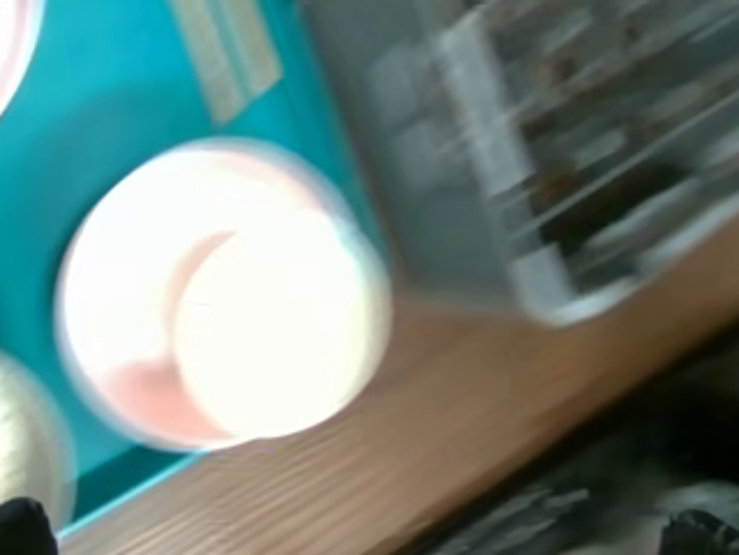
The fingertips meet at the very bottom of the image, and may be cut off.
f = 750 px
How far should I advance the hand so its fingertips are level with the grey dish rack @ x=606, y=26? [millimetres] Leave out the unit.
369
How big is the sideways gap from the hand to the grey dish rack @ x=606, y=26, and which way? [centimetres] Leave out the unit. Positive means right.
13.8
